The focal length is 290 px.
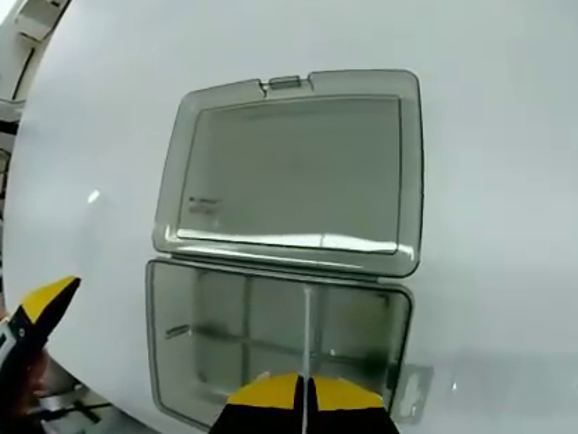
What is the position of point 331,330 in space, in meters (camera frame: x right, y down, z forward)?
(0.027, 0.072, 0.174)

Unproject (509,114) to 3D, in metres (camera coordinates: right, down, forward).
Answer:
(0.145, -0.073, 0.147)

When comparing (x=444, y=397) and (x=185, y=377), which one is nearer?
(x=444, y=397)

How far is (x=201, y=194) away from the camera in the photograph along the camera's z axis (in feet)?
0.611

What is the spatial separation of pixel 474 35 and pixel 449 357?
232 mm

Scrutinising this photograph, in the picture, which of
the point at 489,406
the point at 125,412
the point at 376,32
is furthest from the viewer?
the point at 125,412

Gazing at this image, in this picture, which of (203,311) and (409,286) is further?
(203,311)

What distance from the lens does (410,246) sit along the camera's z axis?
0.433ft

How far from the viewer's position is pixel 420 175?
5.32 inches

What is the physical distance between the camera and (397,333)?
6.30 inches

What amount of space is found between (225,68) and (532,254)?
0.885ft

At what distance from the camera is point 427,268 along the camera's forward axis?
0.160 m

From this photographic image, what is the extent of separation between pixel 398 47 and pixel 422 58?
1.9 centimetres

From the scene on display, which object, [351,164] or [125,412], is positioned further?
[125,412]

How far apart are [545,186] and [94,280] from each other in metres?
0.408

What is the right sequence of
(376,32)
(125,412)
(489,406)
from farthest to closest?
(125,412) → (376,32) → (489,406)

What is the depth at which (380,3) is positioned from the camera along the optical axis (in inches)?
7.26

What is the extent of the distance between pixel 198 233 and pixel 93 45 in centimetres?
42.5

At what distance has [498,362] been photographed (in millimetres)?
135

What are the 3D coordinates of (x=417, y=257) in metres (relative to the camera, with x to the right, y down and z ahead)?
(0.060, 0.018, 0.127)

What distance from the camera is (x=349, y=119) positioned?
161mm

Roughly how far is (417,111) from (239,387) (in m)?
0.221

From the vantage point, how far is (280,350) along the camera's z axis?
18.5 centimetres
